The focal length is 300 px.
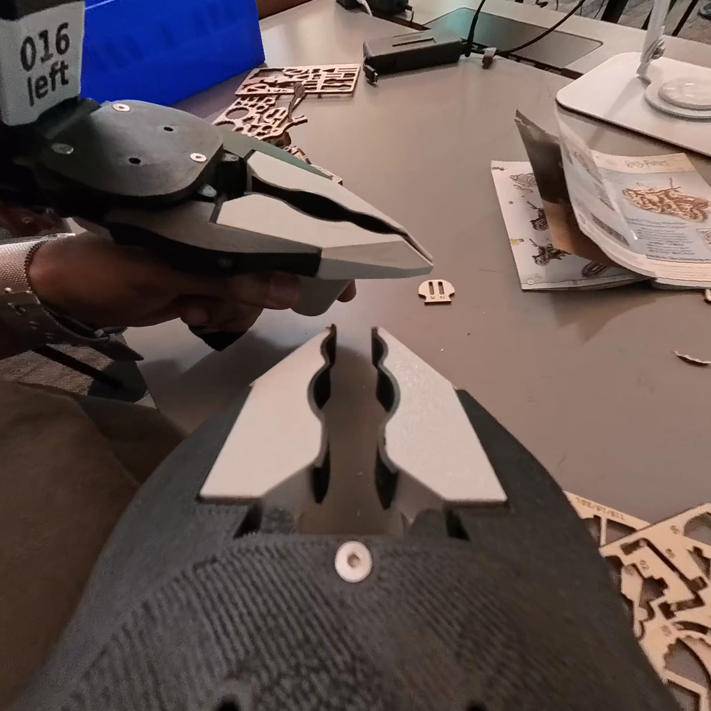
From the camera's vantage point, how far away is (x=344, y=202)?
5.62 inches

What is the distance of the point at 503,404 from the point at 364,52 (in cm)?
52.1

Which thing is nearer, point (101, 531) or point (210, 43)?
point (101, 531)

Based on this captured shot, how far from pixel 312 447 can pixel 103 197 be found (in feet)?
0.361

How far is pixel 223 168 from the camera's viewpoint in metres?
0.135

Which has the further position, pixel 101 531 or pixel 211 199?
pixel 101 531

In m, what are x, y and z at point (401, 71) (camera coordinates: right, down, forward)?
(0.065, -0.400, 0.420)

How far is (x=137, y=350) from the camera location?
235mm

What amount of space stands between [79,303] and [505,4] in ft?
2.534

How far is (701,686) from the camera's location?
12.3cm

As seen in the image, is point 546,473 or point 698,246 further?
point 698,246

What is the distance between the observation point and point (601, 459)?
6.75 inches

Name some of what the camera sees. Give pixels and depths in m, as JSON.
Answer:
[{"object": "blue bin", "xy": [169, 42], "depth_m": 0.382}]

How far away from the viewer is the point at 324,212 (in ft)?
0.481

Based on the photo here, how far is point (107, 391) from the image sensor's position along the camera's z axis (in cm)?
99.0

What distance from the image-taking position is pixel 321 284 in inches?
5.96

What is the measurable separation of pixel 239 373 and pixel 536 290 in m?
0.234

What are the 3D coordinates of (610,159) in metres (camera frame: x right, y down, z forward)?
(0.248, -0.190, 0.289)
